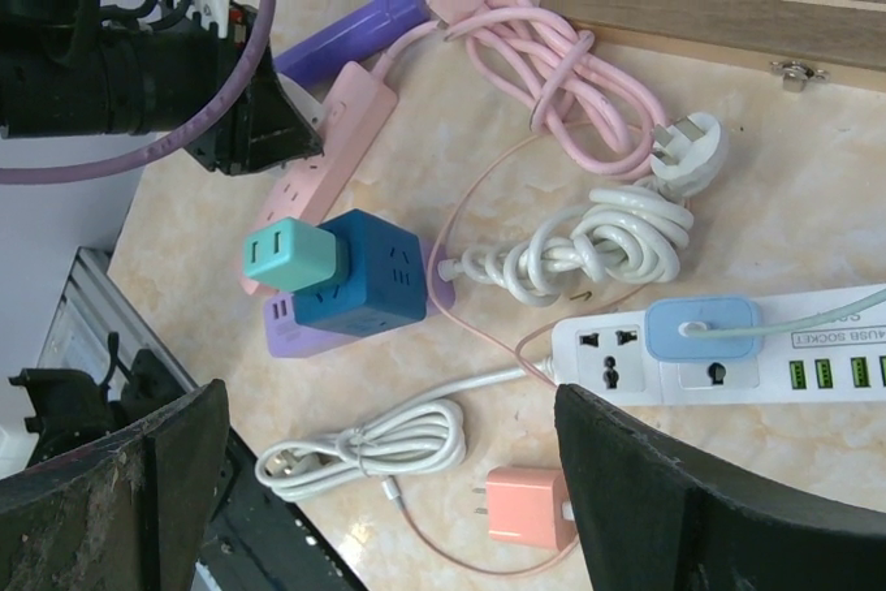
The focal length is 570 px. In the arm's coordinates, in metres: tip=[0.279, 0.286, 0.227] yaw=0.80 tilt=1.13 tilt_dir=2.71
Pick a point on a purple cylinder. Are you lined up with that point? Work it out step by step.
Purple cylinder: at (372, 26)
Spot straight below the gripper: (610, 397)
Gap right in the image ≈ -0.146 m
Gap up in the image ≈ 0.271 m
Image right, in the arm's axes = (cos(yaw), sin(yaw)) = (cos(0.80), sin(0.80)) = (0.697, 0.717)
Image up, in the arm's axes = (-sin(yaw), cos(yaw)) = (-0.717, 0.697)
Move = gap right * image right + gap up * image up = -0.146 * (0.697, 0.717) + 0.271 * (-0.717, 0.697) = (-0.296, 0.084) m
Goal = tip + move = (0.279, 0.286) + (-0.296, 0.084) = (-0.017, 0.370) m
Length of the move = sqrt((-0.296)^2 + 0.084^2) = 0.308 m
Lined up (within 0.02 m)? 0.308 >= 0.02, so no
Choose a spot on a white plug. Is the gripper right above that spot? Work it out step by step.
White plug: at (691, 143)
Spot straight below the gripper: (610, 397)
Gap right in the image ≈ 0.058 m
Gap up in the image ≈ 0.118 m
Image right, in the arm's axes = (cos(yaw), sin(yaw)) = (cos(0.80), sin(0.80)) = (0.697, 0.717)
Image up, in the arm's axes = (-sin(yaw), cos(yaw)) = (-0.717, 0.697)
Move = gap right * image right + gap up * image up = 0.058 * (0.697, 0.717) + 0.118 * (-0.717, 0.697) = (-0.044, 0.124) m
Goal = tip + move = (0.279, 0.286) + (-0.044, 0.124) = (0.235, 0.410) m
Length of the move = sqrt((-0.044)^2 + 0.124^2) = 0.132 m
Lined up (within 0.02 m)? 0.132 >= 0.02, so no
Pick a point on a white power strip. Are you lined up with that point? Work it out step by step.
White power strip: at (863, 358)
Spot straight below the gripper: (610, 397)
Gap right in the image ≈ 0.114 m
Gap up in the image ≈ 0.016 m
Image right, in the arm's axes = (cos(yaw), sin(yaw)) = (cos(0.80), sin(0.80)) = (0.697, 0.717)
Image up, in the arm's axes = (-sin(yaw), cos(yaw)) = (-0.717, 0.697)
Move = gap right * image right + gap up * image up = 0.114 * (0.697, 0.717) + 0.016 * (-0.717, 0.697) = (0.068, 0.093) m
Goal = tip + move = (0.279, 0.286) + (0.068, 0.093) = (0.347, 0.379) m
Length of the move = sqrt(0.068^2 + 0.093^2) = 0.115 m
Lined up (within 0.02 m)? 0.115 >= 0.02, so no
